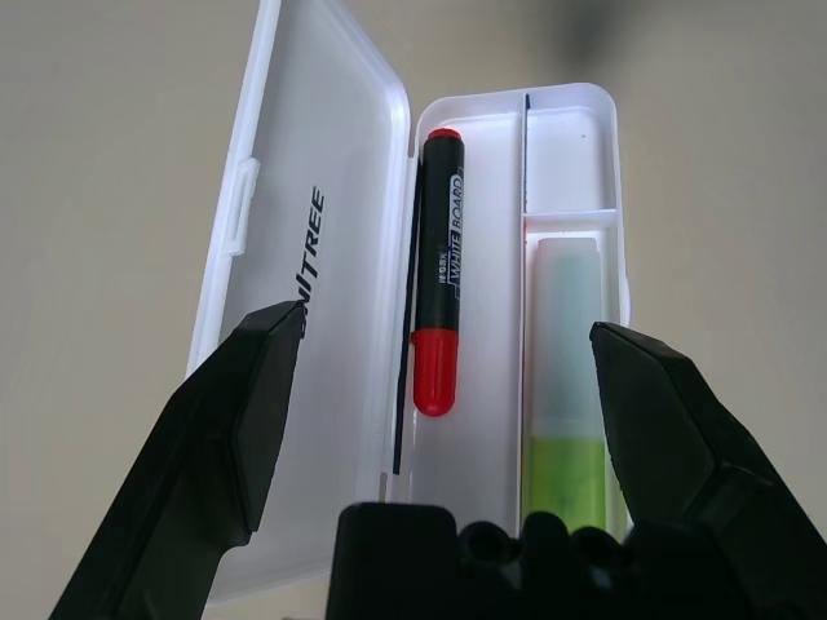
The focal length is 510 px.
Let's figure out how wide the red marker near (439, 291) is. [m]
0.017
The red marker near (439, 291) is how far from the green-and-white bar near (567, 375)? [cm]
5.9
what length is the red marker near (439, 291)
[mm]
126
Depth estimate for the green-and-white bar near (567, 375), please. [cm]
18.8
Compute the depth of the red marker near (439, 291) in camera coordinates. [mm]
204
